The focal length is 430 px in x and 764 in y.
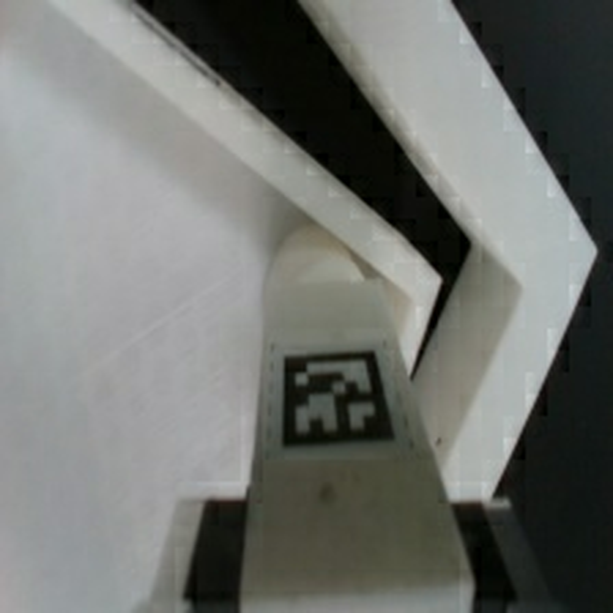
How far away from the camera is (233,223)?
0.467ft

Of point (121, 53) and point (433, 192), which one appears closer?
point (121, 53)

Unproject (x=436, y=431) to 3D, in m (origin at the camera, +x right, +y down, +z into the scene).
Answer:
(0.044, 0.026, 0.153)

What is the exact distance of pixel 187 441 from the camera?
0.154 meters

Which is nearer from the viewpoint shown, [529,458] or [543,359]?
[543,359]

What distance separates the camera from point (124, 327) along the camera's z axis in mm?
142

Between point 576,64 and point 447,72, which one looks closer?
point 447,72

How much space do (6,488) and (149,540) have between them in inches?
1.84

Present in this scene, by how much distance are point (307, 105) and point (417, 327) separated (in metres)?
0.053

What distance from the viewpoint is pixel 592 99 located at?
0.162m

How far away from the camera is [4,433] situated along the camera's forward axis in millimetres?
140

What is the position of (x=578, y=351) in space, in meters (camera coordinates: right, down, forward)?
(0.113, 0.012, 0.184)

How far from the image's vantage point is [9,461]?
0.466 feet

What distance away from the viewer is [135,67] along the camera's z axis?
0.394 ft

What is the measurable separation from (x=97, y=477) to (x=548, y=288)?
0.508ft

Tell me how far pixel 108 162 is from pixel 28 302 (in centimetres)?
3.5

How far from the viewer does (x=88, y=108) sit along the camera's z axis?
12.7cm
